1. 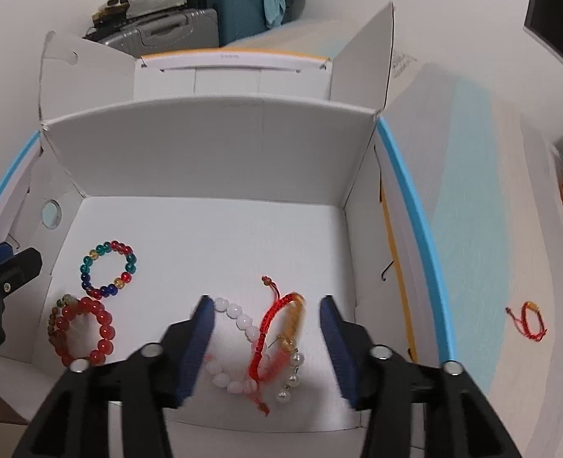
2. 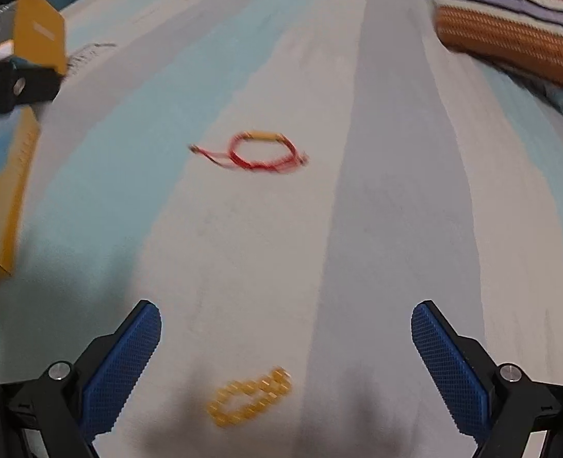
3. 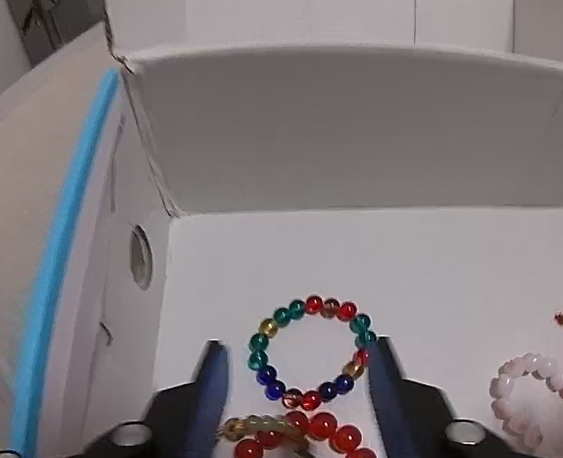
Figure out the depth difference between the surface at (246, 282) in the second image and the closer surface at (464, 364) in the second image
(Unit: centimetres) Roughly 16.7cm
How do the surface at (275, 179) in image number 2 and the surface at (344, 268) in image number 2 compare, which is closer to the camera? The surface at (344, 268) in image number 2
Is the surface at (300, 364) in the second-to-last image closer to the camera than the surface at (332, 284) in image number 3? Yep
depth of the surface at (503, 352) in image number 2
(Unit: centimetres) Roughly 20.7cm
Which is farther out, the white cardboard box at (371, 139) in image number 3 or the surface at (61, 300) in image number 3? The white cardboard box at (371, 139) in image number 3
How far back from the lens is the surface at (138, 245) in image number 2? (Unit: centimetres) Roughly 24.9cm
